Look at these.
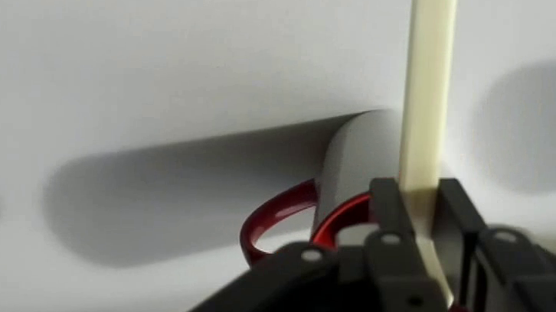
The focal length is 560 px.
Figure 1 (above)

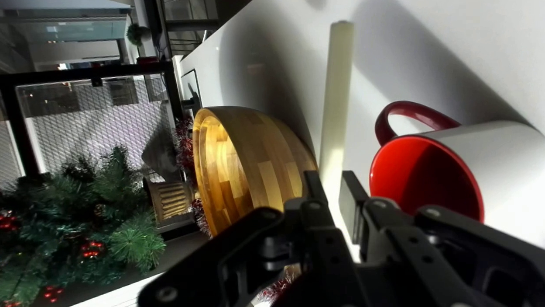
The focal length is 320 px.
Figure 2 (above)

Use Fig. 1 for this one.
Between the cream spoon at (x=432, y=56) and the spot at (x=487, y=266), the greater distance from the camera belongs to the cream spoon at (x=432, y=56).
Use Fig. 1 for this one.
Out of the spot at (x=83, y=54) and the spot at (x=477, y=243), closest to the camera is the spot at (x=477, y=243).
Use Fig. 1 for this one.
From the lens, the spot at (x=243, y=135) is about 353 millimetres away.
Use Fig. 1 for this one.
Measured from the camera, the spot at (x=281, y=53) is 326 millimetres away.
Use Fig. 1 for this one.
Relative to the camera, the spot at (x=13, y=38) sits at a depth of 340 millimetres.
